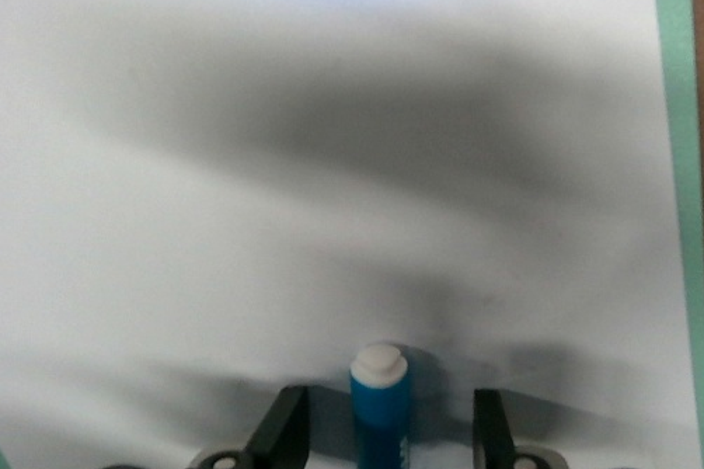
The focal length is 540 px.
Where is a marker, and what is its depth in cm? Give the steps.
Pixel: (380, 381)
Opposite edges: (356, 450), (407, 450)
Apparent size = 407 - 356 = 51 px
True size ~ 1.4 cm
Distance = focal length * true size / apparent size = 540 * 1.4 / 51 = 14.8 cm
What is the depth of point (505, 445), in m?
0.125
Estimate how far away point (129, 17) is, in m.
0.128
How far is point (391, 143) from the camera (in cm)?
13.5
